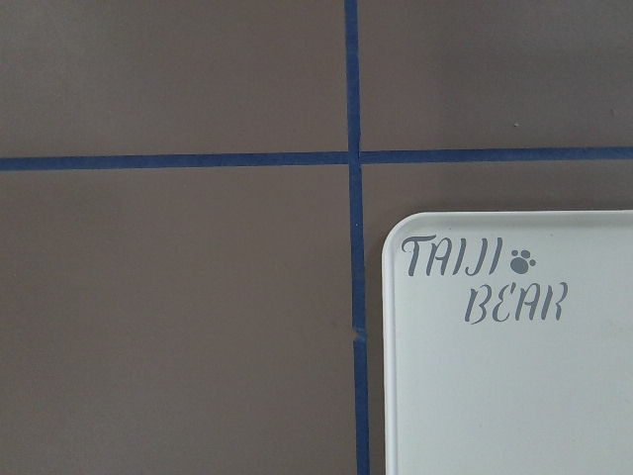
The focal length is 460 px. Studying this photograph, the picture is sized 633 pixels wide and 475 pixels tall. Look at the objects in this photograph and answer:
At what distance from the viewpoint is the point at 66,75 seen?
353 millimetres

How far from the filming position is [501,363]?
35.6 cm

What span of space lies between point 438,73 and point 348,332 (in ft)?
0.704

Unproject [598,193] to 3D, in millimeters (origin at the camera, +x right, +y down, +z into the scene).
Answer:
(223, -37, 363)

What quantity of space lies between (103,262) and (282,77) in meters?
0.198

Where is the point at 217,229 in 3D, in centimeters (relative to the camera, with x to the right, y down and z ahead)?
(-7.7, -0.8, 35.4)

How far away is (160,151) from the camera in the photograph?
354 mm

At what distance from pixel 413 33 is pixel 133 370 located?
34.0cm

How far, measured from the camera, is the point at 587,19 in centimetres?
36.5

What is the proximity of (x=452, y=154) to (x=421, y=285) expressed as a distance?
0.105m

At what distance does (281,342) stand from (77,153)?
21.3 cm

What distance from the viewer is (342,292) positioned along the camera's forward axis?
0.356 metres

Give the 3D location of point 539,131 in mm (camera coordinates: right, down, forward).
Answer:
(175, -86, 363)

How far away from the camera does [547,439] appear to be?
0.356m

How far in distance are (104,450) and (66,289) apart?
0.413ft

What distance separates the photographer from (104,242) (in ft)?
1.154

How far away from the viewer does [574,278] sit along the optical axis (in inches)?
14.15

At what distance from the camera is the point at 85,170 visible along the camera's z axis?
0.352m
